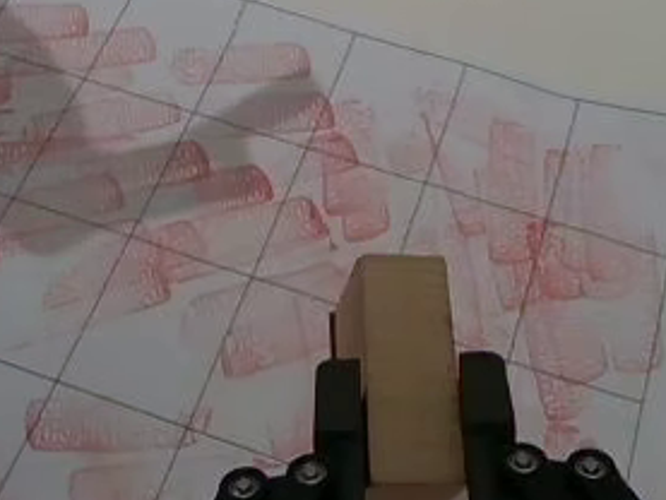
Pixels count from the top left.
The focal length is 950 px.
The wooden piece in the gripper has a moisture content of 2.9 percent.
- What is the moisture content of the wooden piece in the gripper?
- 2.9 percent
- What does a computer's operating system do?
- It manages the computer's hardware and lets other programs run on it.
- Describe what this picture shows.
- A black gripper holds a light wooden block over a white sheet ruled with dark grid lines. The sheet is covered in many faded red marks, and a soft shadow falls across its left side.
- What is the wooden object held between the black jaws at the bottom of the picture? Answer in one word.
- Block
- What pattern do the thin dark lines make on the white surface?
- They cross each other to form a grid.
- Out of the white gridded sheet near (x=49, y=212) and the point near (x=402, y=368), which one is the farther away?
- The white gridded sheet
